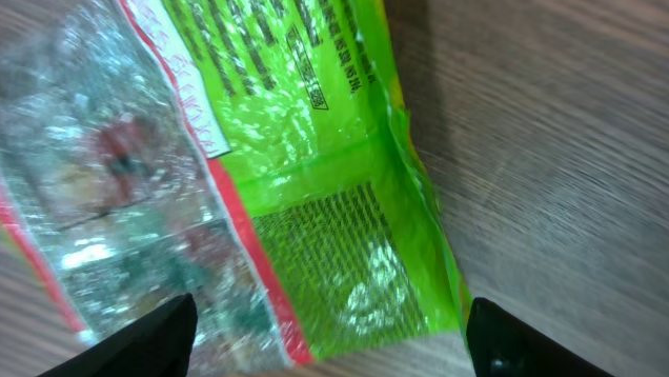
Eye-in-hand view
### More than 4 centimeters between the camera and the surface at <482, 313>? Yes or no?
Yes

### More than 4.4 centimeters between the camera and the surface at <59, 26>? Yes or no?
Yes

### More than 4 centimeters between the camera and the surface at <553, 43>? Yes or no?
Yes

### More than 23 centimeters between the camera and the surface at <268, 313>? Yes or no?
No

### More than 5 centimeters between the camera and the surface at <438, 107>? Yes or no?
Yes

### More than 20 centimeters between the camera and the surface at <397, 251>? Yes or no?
No

